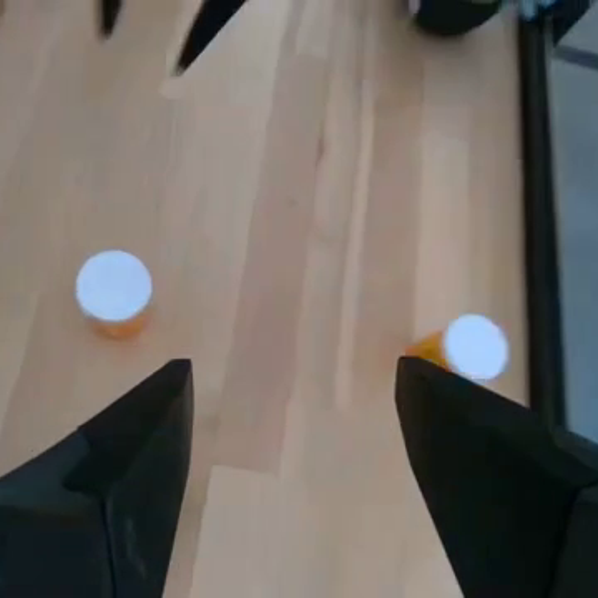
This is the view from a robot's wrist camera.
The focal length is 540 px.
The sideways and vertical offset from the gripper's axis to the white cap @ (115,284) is 3.6 inches to the left and 2.1 inches down.
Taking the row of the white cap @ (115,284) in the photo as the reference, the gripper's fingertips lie below it.
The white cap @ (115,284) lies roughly 9.3 inches from the fingertips.
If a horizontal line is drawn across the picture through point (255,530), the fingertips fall above it.
